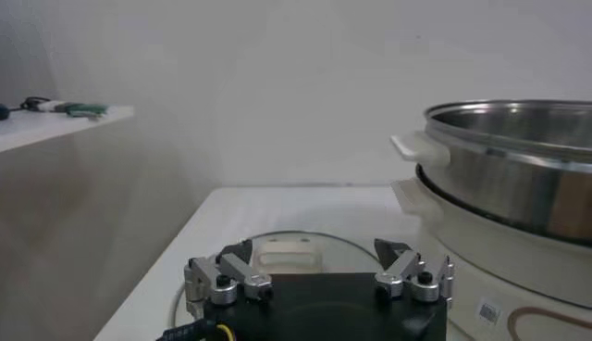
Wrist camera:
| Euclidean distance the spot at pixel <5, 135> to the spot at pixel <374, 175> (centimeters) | 63.8 |
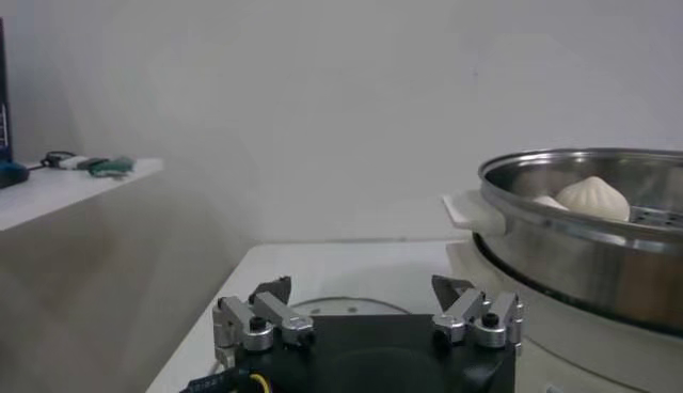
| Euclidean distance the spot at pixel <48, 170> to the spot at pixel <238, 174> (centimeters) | 30.4 |
